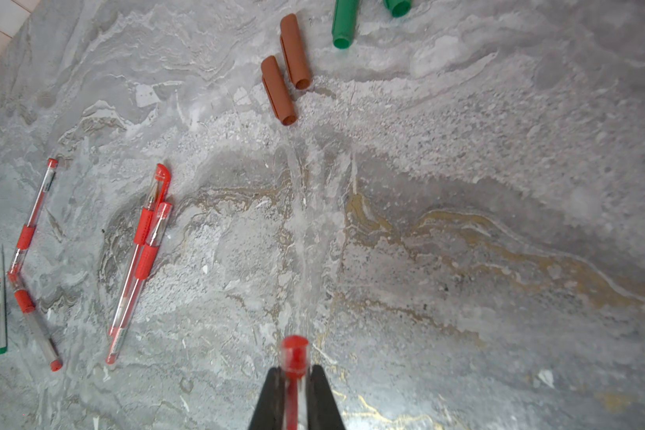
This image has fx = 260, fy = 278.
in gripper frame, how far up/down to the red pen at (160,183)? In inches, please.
up: 0.9 in
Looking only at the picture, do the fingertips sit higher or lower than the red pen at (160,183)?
lower
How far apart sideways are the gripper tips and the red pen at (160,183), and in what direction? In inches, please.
left: 4.2 in
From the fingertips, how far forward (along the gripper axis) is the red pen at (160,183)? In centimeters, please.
14.9 cm
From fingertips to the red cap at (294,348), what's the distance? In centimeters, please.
1.4 cm
